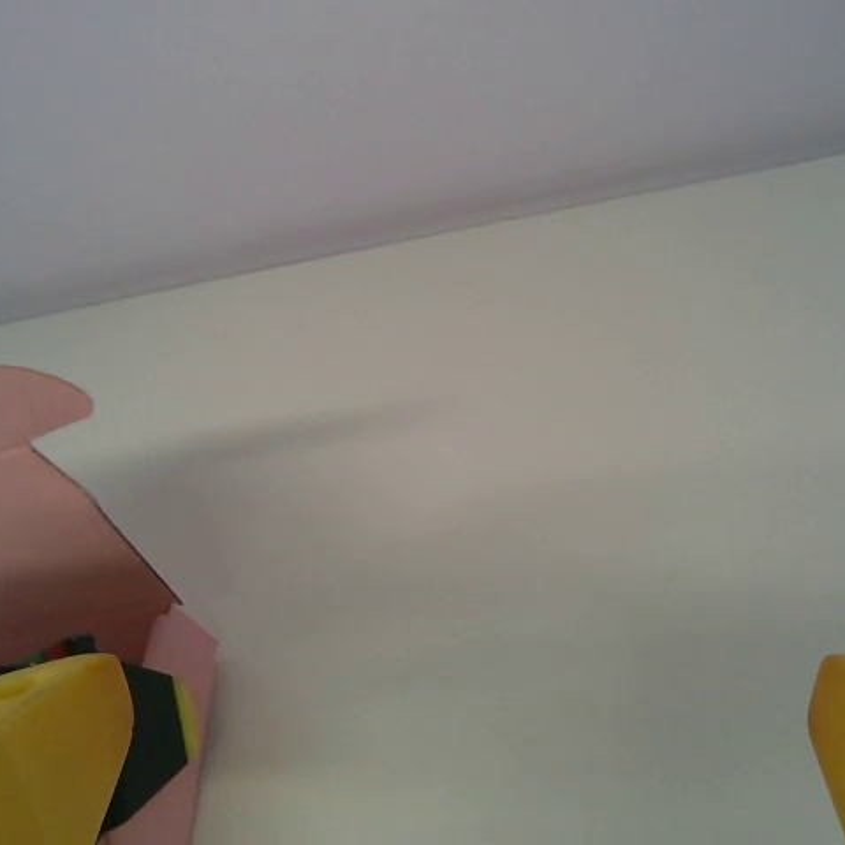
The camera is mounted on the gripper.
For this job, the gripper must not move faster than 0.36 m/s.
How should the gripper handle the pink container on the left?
Grip its thin wall gently so that it doesn't bend or crush.

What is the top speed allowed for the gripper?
The gripper may move at up to 0.36 m/s.

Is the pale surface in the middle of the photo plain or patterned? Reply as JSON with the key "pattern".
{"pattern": "plain"}

Should you shift left or right to be lined up with the box at (27, 548)? Answer in a sentence.
I'd say left.

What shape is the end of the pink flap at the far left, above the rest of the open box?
Rounded, like a curved tab

